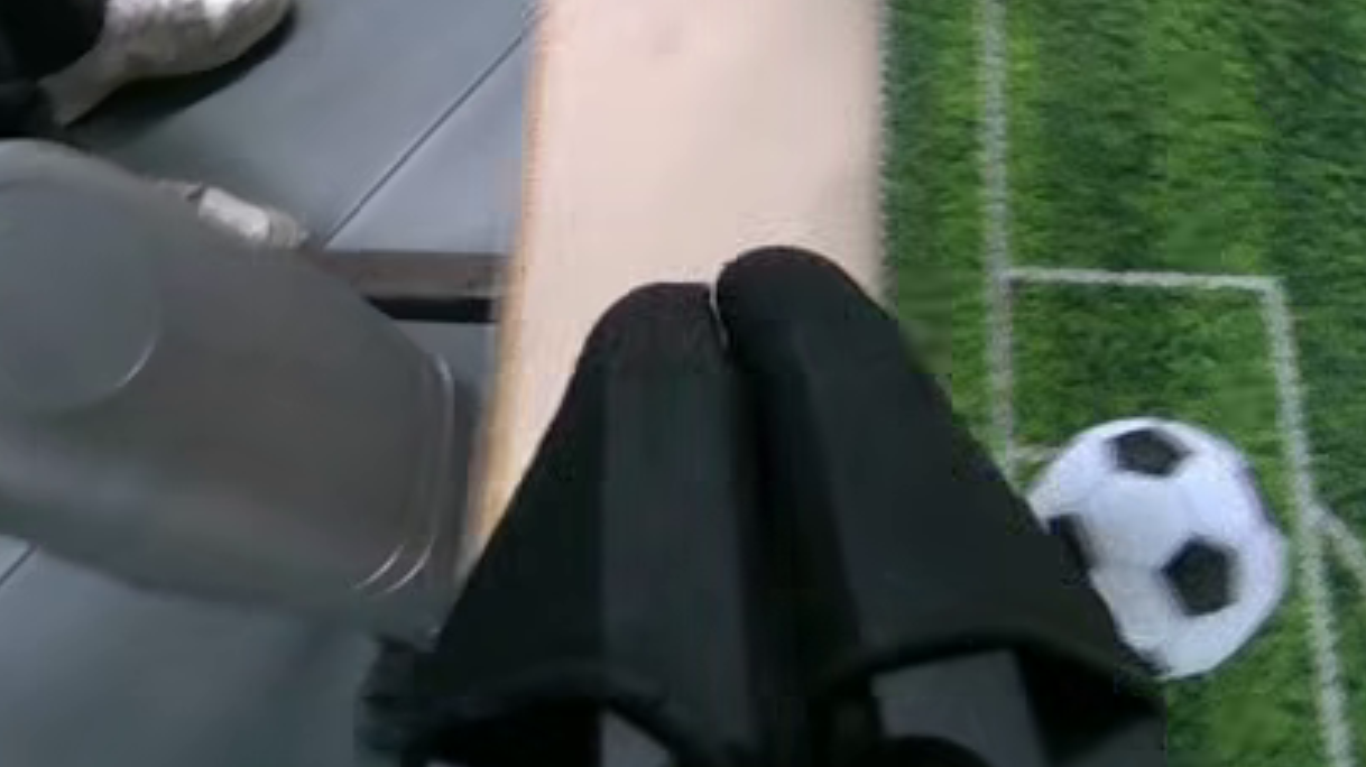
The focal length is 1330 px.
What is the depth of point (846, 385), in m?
0.075
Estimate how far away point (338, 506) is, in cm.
35.7
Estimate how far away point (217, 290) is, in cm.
32.8
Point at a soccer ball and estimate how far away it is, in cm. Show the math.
Pixel: (1148, 499)
Endpoints: (1101, 429), (1248, 641)
Size in pixels = sqrt((1248 - 1101)^2 + (641 - 429)^2) = 258 px
True size: about 2.2 cm
Distance from the camera = focal length * true size / size in pixels = 1330 * 2.2 / 258 = 11.3 cm
